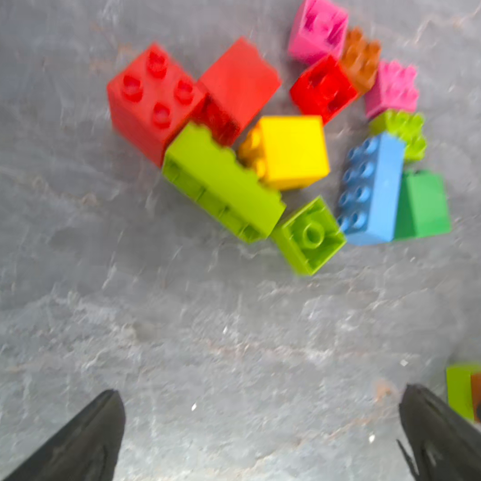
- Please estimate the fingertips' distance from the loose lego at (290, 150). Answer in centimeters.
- roughly 12.0 centimeters
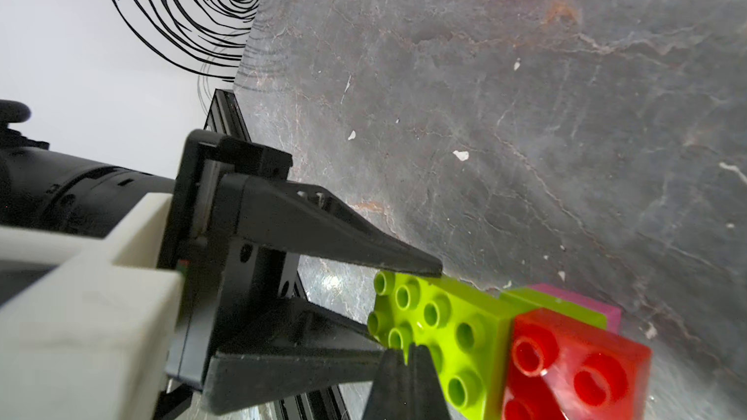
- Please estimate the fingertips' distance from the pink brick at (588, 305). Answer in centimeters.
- roughly 7.7 centimeters
